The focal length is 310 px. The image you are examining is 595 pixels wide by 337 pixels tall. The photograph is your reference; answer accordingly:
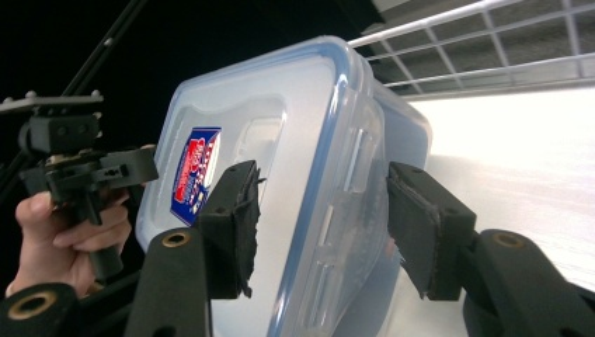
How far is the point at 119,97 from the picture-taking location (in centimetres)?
99.9

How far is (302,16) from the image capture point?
1272 millimetres

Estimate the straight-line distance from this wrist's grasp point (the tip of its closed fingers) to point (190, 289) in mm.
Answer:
71

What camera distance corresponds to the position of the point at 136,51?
100.5 centimetres

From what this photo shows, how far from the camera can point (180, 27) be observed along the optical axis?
108.0 cm

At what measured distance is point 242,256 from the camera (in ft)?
0.24

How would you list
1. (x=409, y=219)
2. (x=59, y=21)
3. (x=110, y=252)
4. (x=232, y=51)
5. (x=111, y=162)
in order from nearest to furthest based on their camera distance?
(x=409, y=219), (x=111, y=162), (x=110, y=252), (x=59, y=21), (x=232, y=51)

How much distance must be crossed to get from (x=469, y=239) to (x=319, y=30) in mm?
1374

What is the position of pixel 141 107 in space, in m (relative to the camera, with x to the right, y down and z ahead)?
(-0.534, -0.208, 1.041)

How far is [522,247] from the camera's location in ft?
0.20

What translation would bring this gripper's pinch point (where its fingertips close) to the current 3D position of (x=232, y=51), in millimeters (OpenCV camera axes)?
(-268, -474, 1105)

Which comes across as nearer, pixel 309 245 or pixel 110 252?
pixel 309 245

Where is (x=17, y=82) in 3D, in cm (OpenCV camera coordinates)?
(-78.9, -24.3, 85.6)

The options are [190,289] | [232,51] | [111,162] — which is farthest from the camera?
[232,51]

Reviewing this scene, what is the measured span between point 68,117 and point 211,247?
27.2 centimetres

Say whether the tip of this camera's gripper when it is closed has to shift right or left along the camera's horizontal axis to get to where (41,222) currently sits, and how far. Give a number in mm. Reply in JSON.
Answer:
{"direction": "left", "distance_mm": 208}

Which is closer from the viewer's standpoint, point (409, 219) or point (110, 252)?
point (409, 219)

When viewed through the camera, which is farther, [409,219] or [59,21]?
[59,21]

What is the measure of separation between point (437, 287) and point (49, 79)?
1.16 meters

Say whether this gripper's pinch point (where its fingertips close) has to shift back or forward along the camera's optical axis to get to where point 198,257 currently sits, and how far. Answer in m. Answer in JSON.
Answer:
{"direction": "back", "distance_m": 0.058}

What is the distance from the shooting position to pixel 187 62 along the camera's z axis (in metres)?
1.11

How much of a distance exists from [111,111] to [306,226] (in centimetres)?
111.0

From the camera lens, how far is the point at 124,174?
21.4cm

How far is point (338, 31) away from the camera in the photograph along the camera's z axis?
1277 millimetres

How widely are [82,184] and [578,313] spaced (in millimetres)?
263

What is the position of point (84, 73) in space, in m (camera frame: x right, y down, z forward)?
(-0.650, -0.290, 0.928)

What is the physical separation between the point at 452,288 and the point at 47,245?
31.2 cm
